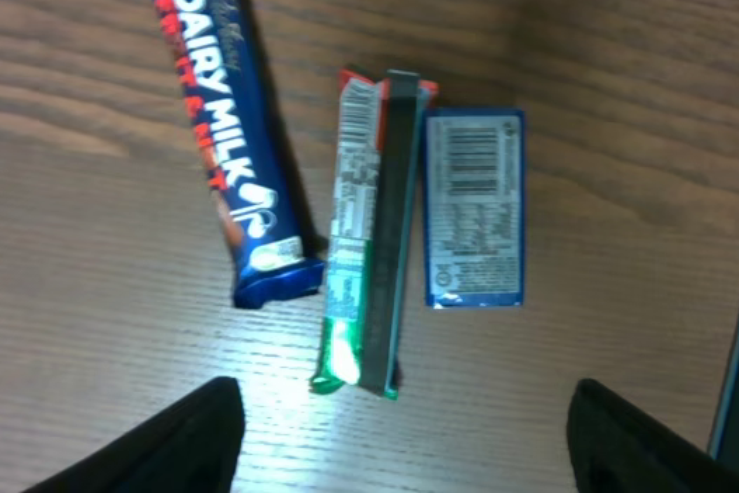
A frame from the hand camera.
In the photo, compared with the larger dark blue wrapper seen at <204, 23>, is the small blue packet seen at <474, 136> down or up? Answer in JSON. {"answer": "down"}
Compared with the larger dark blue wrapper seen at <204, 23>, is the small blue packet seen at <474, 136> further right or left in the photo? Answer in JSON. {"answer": "right"}
